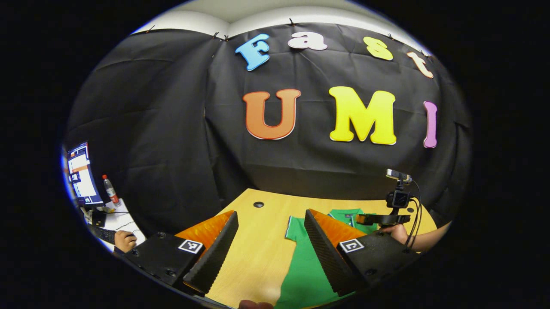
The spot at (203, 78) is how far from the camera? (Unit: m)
It's about 0.64 metres away.
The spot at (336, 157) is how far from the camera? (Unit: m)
It's about 0.57 metres away.
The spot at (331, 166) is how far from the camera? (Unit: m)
It's about 0.59 metres away.
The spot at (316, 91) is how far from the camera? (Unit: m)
It's about 0.55 metres away.
